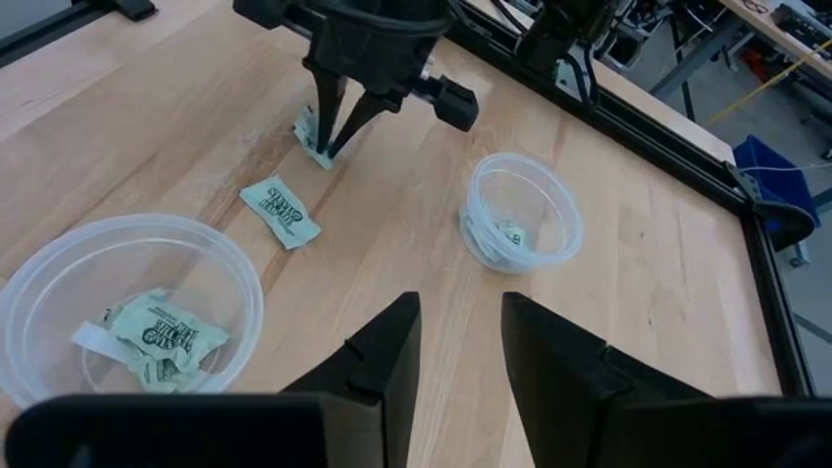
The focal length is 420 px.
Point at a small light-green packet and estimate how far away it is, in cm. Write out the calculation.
Location: (269, 199)
Edges: (256, 183), (308, 241)
Size in the image = √((308 - 256)² + (241 - 183)²) = 78 px
True size ≈ 6.0 cm
Distance from the camera = focal length · true size / size in the image = 420 · 6.0 / 78 = 32.3 cm
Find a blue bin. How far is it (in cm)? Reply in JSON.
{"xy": [784, 187], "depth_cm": 235.5}
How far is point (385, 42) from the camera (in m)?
0.23
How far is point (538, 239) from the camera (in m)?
0.40
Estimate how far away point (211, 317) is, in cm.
25.5
